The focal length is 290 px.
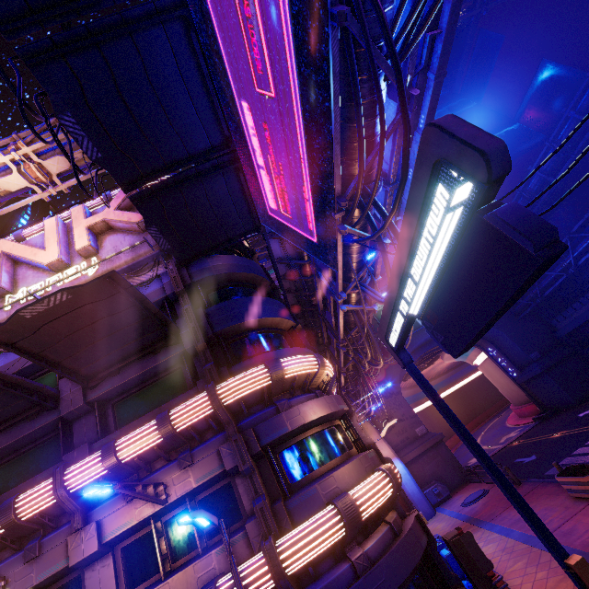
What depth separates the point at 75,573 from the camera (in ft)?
29.3

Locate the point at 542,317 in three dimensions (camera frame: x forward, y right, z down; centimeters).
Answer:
(3191, 2687, 244)

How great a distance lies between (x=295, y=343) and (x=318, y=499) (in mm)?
6604

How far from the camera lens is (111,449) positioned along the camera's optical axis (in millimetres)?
9242

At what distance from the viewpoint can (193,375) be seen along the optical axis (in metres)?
11.7

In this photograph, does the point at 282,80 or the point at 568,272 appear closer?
the point at 282,80

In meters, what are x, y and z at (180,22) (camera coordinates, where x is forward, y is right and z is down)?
(7.69, -2.97, -7.10)

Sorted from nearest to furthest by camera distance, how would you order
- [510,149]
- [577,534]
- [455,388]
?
1. [577,534]
2. [510,149]
3. [455,388]

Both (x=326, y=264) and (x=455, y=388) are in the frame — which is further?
(x=455, y=388)

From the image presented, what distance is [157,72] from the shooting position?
8281 millimetres

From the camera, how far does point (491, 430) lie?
4494 cm

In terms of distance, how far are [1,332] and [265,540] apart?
9360mm

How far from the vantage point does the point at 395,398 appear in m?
29.9

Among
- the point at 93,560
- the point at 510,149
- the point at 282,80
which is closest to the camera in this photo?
the point at 282,80

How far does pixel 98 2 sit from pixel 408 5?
23.3 ft

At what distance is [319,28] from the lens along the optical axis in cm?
518

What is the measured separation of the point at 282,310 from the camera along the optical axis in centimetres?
1443

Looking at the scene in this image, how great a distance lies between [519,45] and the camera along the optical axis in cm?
3150

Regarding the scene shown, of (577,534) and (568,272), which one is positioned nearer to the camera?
(577,534)

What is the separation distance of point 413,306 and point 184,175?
373 inches

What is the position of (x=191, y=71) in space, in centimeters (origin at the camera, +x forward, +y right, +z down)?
(856, -298, -649)

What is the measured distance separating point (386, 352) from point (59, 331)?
97.0 feet

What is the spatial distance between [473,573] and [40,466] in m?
15.4
